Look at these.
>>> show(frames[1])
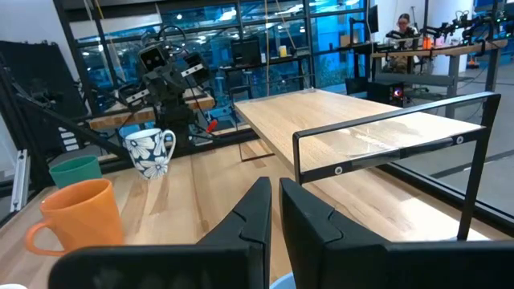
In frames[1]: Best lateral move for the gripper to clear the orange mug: right.
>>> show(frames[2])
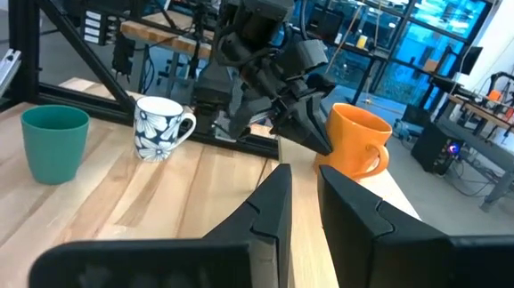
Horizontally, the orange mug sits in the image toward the right.
